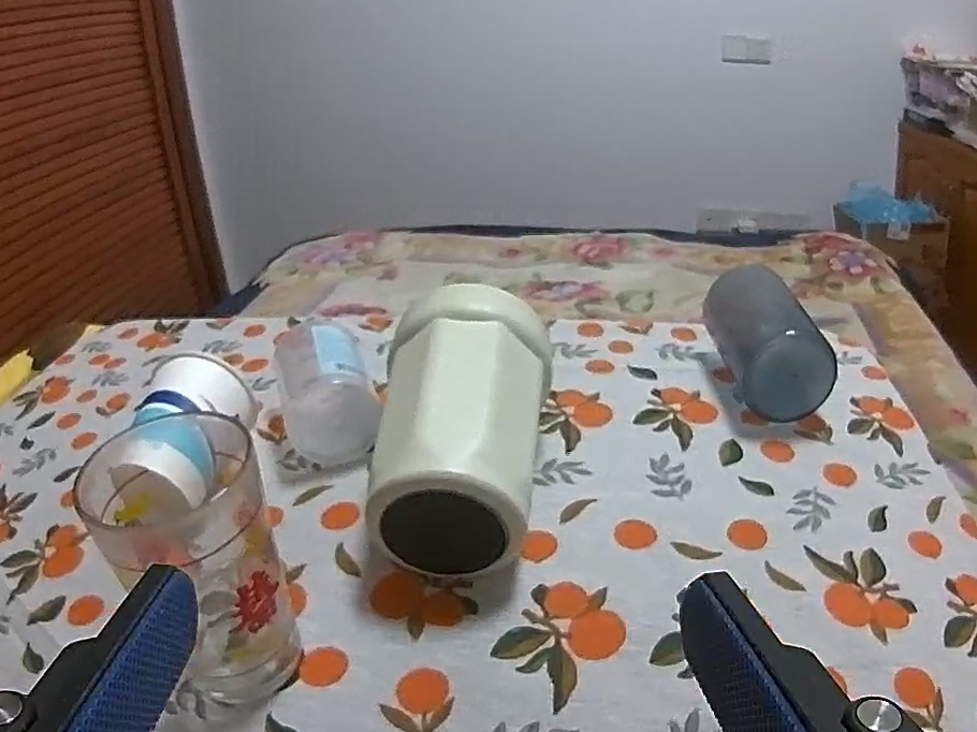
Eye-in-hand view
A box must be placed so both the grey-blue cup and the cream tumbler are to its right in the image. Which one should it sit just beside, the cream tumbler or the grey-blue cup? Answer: the cream tumbler
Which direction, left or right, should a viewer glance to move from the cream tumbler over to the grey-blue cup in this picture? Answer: right
